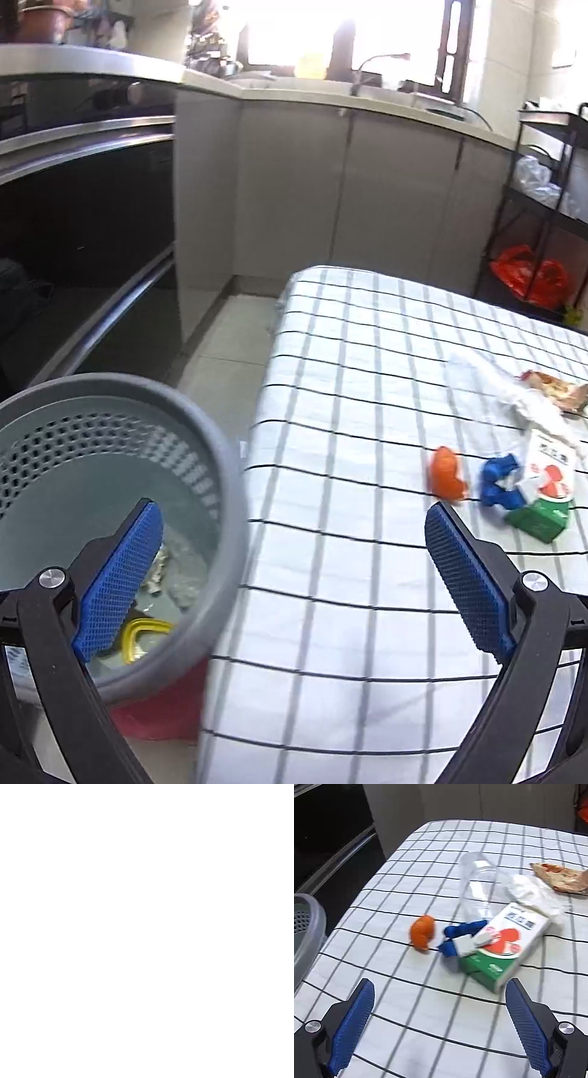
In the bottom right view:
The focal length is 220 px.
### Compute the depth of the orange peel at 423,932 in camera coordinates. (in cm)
25.3

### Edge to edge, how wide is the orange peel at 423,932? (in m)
0.030

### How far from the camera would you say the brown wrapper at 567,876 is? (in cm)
29.2

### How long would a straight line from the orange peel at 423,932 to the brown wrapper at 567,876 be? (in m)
0.237

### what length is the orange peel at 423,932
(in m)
0.045

